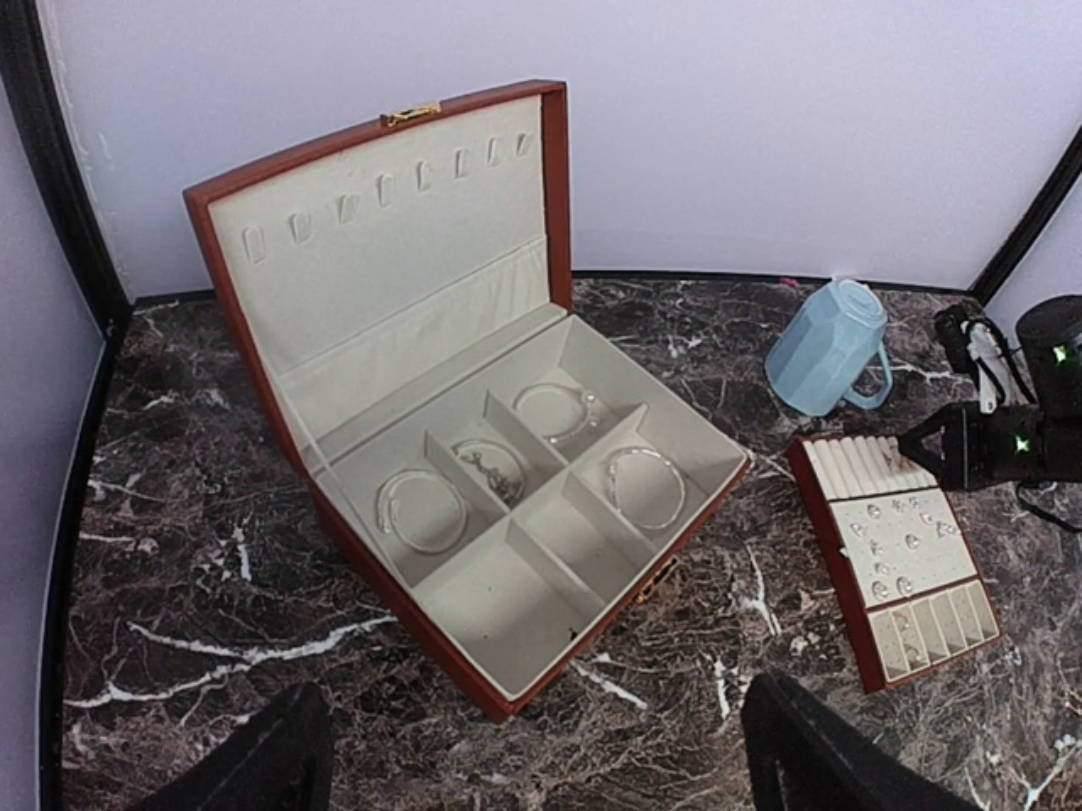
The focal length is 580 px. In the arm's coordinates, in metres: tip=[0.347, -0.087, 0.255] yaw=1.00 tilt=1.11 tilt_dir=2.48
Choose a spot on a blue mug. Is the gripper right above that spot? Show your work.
Blue mug: pixel (832, 338)
Spot straight below the gripper: (463, 777)
Offset right in the picture: about 0.278 m
Offset up in the picture: about 0.297 m
Picture right, in the arm's axes = (cos(yaw), sin(yaw)) = (cos(1.00), sin(1.00)) = (0.540, 0.841)
Picture up, in the arm's axes = (-sin(yaw), cos(yaw)) = (-0.841, 0.540)
Move = offset right * picture right + offset up * picture up = 0.278 * (0.540, 0.841) + 0.297 * (-0.841, 0.540) = (-0.100, 0.394) m
Target = tip + move = (0.347, -0.087) + (-0.100, 0.394) = (0.247, 0.307) m
Length of the move = sqrt((-0.100)^2 + 0.394^2) = 0.406 m
Lined up (within 0.02 m)? 0.406 >= 0.02, so no
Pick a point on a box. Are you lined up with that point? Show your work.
Box: pixel (513, 443)
Spot straight below the gripper: (463, 777)
Offset right in the picture: about 0.025 m
Offset up in the picture: about 0.224 m
Picture right, in the arm's axes = (cos(yaw), sin(yaw)) = (cos(1.00), sin(1.00)) = (0.540, 0.841)
Picture up, in the arm's axes = (-sin(yaw), cos(yaw)) = (-0.841, 0.540)
Move = offset right * picture right + offset up * picture up = 0.025 * (0.540, 0.841) + 0.224 * (-0.841, 0.540) = (-0.175, 0.142) m
Target = tip + move = (0.347, -0.087) + (-0.175, 0.142) = (0.172, 0.055) m
Length of the move = sqrt((-0.175)^2 + 0.142^2) = 0.225 m
Lined up (within 0.02 m)? 0.225 >= 0.02, so no
